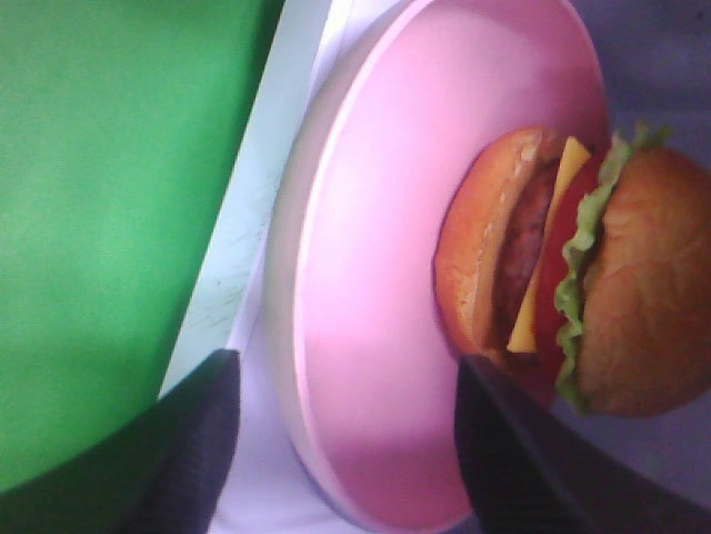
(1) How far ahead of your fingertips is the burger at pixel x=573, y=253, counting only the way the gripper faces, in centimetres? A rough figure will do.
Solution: For the fingertips to be even with the burger at pixel x=573, y=253, the arm must advance 8 centimetres.
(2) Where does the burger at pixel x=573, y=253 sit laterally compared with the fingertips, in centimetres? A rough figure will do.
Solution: Centering the tool tip on the burger at pixel x=573, y=253 calls for a sideways translation of 8 centimetres to the right.
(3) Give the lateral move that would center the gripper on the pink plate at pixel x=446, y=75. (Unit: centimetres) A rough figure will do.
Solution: The side-to-side move that centers the gripper on the pink plate at pixel x=446, y=75 is 4 centimetres to the right.
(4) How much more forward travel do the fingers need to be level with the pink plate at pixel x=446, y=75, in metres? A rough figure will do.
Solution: The gripper's remaining advance to be level with the pink plate at pixel x=446, y=75 is 0.12 metres.
